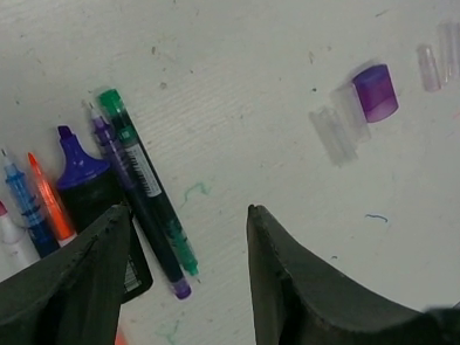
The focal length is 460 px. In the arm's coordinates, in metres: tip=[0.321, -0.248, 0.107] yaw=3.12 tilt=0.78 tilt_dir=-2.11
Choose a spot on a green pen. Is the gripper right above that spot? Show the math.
Green pen: at (110, 98)
Spot straight below the gripper: (122, 157)
Offset right in the image ~ -0.005 m
Offset up in the image ~ 0.029 m
Image right, in the arm's axes = (cos(yaw), sin(yaw)) = (cos(3.12), sin(3.12)) = (-1.000, 0.022)
Image up, in the arm's axes = (-sin(yaw), cos(yaw)) = (-0.022, -1.000)
Move = offset right * image right + offset up * image up = -0.005 * (-1.000, 0.022) + 0.029 * (-0.022, -1.000) = (0.004, -0.029) m
New position = tip + move = (0.321, -0.248) + (0.004, -0.029) = (0.325, -0.277) m
Length of the move = sqrt(0.004**2 + (-0.029)**2) = 0.029 m
Lined up (within 0.02 m)? 0.029 >= 0.02, so no
